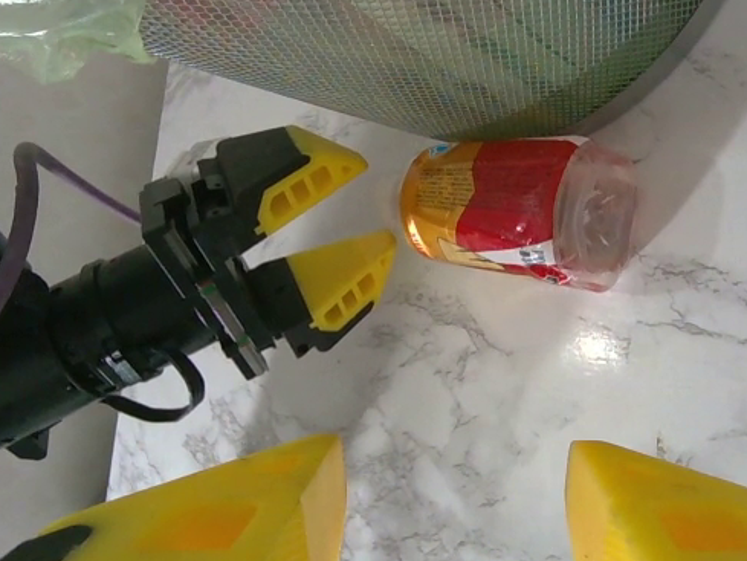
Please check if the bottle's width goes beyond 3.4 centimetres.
Yes
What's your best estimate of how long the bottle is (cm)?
10.2 centimetres
